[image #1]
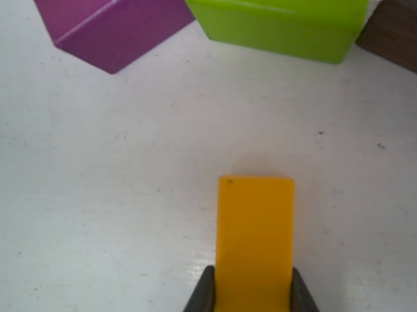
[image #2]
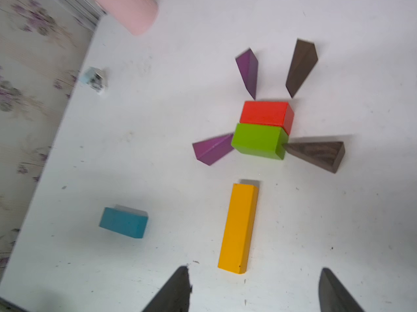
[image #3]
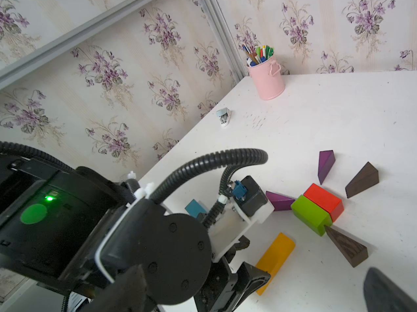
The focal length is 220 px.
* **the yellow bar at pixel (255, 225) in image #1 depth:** 78 millimetres
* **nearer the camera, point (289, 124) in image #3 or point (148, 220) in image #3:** Point (148, 220) in image #3
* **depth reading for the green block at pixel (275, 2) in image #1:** 70 millimetres
